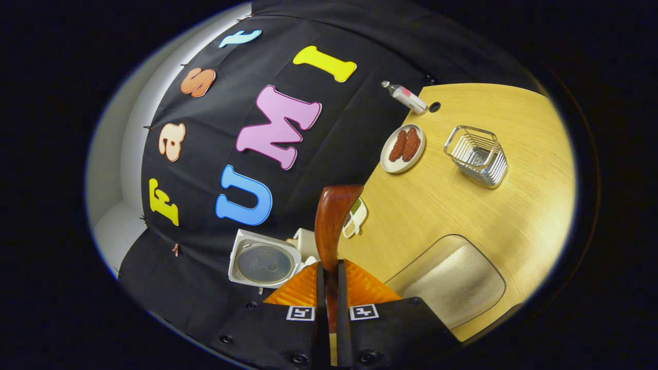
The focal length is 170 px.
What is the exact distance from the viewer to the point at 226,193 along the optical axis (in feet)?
2.343

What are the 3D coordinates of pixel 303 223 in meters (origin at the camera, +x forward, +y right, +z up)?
(0.818, -0.136, -0.197)

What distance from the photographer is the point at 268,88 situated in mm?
573

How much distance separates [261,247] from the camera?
44.0 centimetres

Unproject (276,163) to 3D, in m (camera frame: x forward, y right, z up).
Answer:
(0.720, -0.242, 0.136)

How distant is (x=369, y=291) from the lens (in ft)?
0.277

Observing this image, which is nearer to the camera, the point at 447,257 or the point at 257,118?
the point at 447,257

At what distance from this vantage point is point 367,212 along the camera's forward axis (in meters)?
0.590

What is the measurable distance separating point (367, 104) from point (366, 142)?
20.9cm

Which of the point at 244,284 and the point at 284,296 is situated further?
the point at 244,284

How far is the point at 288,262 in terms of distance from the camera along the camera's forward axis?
1.609 ft

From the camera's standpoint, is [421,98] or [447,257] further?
[421,98]

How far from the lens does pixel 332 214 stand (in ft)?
0.341

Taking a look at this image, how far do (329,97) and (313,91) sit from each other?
3.24 inches

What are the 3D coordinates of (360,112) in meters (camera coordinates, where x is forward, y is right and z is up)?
(0.666, 0.140, 0.396)

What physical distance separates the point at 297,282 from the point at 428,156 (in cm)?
47.1

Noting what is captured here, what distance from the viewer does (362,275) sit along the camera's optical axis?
10.6 centimetres

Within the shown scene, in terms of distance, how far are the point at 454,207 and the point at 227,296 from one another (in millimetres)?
1280

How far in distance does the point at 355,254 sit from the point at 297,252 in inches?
7.89

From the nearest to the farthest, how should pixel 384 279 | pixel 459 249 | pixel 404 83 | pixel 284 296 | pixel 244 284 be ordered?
pixel 284 296
pixel 459 249
pixel 384 279
pixel 404 83
pixel 244 284

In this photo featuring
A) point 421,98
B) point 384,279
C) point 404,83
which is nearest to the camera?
point 384,279

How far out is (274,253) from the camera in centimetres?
46.4

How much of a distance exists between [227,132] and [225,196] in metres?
0.358
